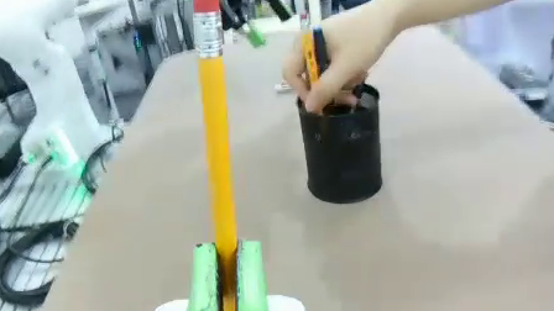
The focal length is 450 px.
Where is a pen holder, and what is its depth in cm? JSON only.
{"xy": [339, 137], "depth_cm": 40.0}
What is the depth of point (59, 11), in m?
0.820
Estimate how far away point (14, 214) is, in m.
0.803
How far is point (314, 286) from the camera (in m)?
0.356
